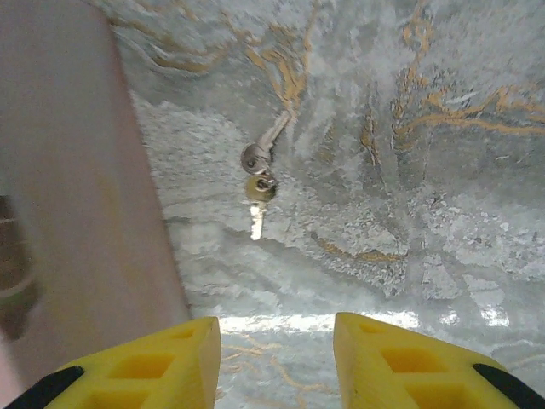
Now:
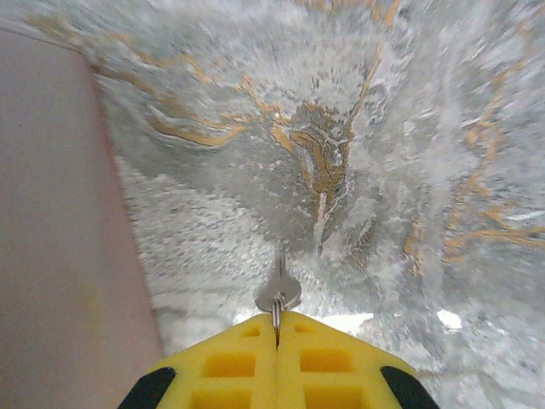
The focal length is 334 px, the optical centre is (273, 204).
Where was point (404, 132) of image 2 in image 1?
[351, 38]
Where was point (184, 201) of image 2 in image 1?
[183, 121]
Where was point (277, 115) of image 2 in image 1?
[248, 38]
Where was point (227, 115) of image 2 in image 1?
[211, 44]
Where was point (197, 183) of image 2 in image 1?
[192, 105]
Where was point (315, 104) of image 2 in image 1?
[278, 25]
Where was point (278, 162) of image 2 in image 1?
[252, 78]
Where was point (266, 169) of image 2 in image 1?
[244, 85]
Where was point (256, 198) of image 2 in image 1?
[238, 111]
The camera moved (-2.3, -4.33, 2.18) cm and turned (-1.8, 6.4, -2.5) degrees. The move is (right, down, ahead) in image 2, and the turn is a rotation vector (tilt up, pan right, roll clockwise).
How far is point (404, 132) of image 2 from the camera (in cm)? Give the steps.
In image 1: (351, 38)
Lens distortion: small
Corrected for the turn = (351, 38) rotated by (1.8, -6.4, 2.5) degrees = (321, 31)
Parallax in y = 31 - 132 = -101 px
Pixels from centre = 31 - 204 = -173 px
Depth = (focal length * move down - pixels from centre * move ahead) / parallax = (334 * (-4.33) - (-173) * 2.18) / (-101) = (-1446.22 - (-377.14)) / (-101) = -1069.08 / (-101) = 10.6 cm
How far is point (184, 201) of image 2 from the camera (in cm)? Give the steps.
In image 1: (183, 121)
Lens distortion: small
Corrected for the turn = (183, 121) rotated by (1.8, -6.4, 2.5) degrees = (145, 102)
Parallax in y = 102 - 201 = -99 px
Pixels from centre = 102 - 204 = -102 px
Depth = (focal length * move down - pixels from centre * move ahead) / parallax = (334 * (-4.33) - (-102) * 2.18) / (-99) = (-1446.22 - (-222.36)) / (-99) = -1223.86 / (-99) = 12.4 cm
